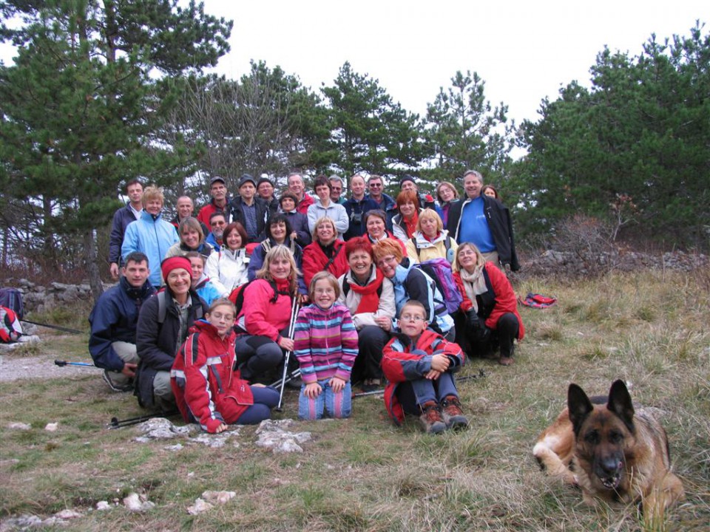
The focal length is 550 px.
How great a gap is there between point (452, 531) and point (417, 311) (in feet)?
6.58

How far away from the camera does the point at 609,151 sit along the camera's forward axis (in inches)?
714

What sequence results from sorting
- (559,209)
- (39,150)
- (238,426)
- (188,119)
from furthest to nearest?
1. (559,209)
2. (188,119)
3. (39,150)
4. (238,426)

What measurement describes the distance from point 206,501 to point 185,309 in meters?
2.21

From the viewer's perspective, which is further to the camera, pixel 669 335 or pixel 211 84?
pixel 211 84

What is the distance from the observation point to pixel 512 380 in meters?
5.11

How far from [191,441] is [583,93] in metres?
23.8

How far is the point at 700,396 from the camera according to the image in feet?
12.5

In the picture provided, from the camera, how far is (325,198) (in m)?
6.88

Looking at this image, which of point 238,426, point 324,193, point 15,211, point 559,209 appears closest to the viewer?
point 238,426

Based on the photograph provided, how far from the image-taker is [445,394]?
13.6ft

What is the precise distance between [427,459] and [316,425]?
118 centimetres

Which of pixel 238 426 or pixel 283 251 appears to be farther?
pixel 283 251

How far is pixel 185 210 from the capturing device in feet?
22.6

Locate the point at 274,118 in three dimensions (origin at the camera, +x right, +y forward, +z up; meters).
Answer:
(-2.30, 15.73, 4.23)

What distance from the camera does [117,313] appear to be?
17.4 ft

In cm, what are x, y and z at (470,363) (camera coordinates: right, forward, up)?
(125, 595, -105)

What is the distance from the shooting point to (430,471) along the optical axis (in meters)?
3.21

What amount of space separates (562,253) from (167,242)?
9.86m

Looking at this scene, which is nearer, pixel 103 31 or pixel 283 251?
pixel 283 251

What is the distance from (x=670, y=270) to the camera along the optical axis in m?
9.88

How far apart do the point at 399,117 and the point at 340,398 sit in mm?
20029

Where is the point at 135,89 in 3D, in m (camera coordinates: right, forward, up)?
(-3.75, 9.39, 3.03)
